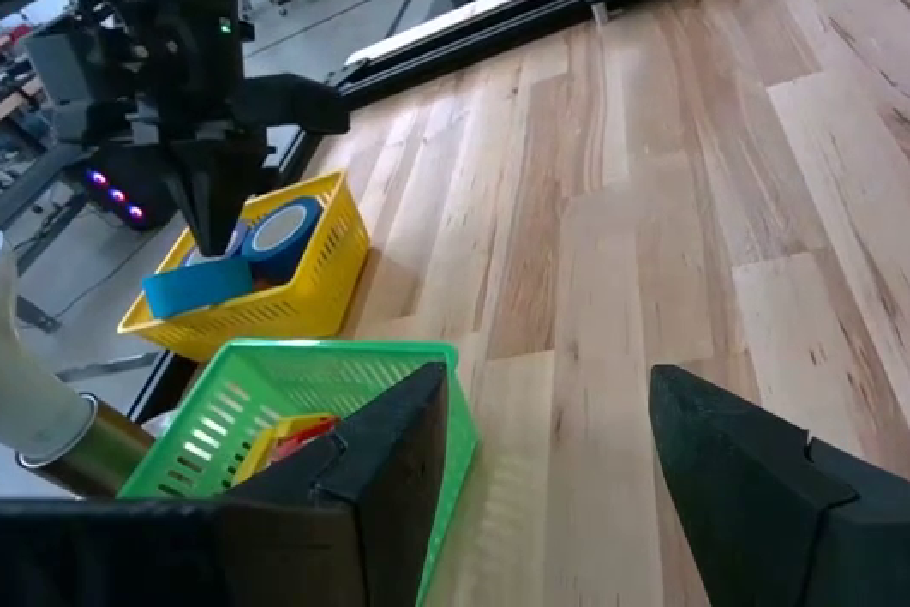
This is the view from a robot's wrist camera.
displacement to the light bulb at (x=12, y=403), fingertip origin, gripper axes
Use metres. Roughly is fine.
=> 0.21 meters to the left / 0.06 meters down / 0.10 meters forward
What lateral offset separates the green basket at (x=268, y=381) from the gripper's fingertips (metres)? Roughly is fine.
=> 0.14 meters to the left
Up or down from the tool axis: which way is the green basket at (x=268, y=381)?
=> down
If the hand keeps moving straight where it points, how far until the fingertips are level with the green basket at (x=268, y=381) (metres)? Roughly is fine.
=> around 0.18 meters
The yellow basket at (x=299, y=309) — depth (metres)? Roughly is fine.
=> around 0.34 meters
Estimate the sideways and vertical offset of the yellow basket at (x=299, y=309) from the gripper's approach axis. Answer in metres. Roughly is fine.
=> 0.13 meters to the left / 0.06 meters down
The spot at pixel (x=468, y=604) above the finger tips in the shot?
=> no
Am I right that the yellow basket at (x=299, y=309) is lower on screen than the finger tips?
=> no
